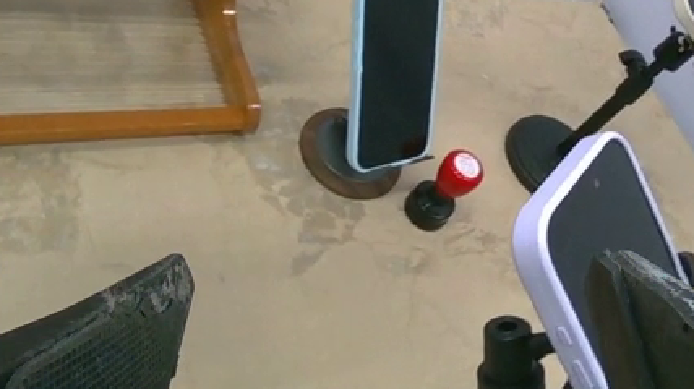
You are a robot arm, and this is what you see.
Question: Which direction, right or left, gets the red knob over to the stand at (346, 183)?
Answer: left

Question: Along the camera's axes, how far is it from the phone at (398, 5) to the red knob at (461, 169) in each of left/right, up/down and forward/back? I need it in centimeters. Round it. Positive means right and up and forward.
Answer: 5, -12, 5

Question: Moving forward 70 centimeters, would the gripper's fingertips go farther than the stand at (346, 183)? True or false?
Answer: true

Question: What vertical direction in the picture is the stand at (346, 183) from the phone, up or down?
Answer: down

